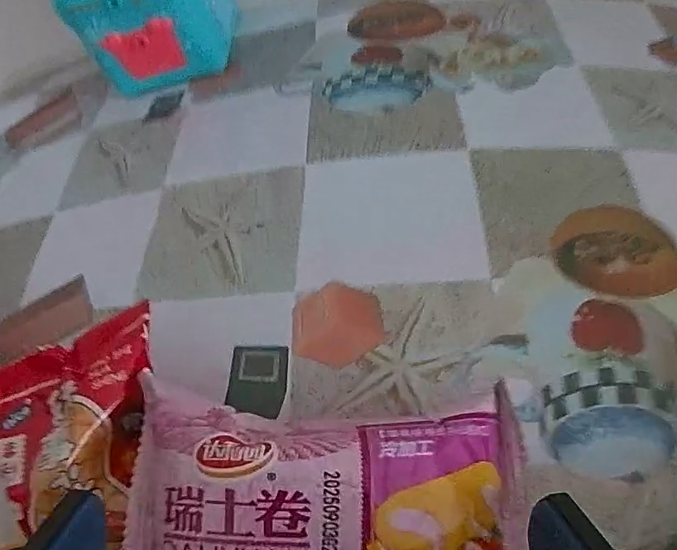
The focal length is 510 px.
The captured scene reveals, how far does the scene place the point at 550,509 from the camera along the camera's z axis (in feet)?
0.291

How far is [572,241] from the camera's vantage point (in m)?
0.166

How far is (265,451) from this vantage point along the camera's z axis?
0.102m

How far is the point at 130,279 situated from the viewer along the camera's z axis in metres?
0.192

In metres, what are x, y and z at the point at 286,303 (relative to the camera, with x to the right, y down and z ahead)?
(-0.018, 0.010, 0.172)

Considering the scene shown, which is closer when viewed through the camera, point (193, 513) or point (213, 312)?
point (193, 513)

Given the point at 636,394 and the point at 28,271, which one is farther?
the point at 28,271

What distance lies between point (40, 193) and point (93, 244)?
0.068 metres

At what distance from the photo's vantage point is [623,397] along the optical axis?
0.443 feet

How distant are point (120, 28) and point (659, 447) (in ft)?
0.942

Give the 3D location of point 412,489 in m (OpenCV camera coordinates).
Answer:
(0.016, 0.045, 0.101)

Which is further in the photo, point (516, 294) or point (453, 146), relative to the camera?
point (453, 146)

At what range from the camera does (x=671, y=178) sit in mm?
173

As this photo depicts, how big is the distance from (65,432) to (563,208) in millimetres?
179

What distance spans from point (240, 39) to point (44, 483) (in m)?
0.256

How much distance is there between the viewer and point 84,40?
22.8 cm

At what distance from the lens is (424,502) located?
100 mm

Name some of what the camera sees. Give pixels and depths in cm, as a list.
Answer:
- red packet [65,424]: 11.9 cm
- pink Swiss roll packet [322,507]: 9.7 cm
